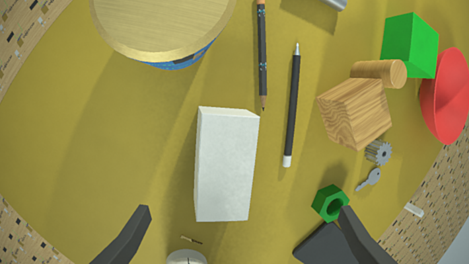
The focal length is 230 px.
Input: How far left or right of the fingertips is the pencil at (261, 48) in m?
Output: From here, 0.016m to the right.
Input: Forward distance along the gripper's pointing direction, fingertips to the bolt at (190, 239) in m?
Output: Something like 0.078m.
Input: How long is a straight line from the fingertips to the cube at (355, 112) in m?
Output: That's about 0.137m.
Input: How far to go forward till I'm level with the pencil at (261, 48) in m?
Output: 0.123m forward.
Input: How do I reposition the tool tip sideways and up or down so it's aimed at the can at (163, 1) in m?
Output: Jog 0.036m to the left and 0.109m up.
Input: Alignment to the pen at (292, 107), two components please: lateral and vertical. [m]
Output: Move 0.046m to the right and 0.027m up to align with the pen at (292, 107).
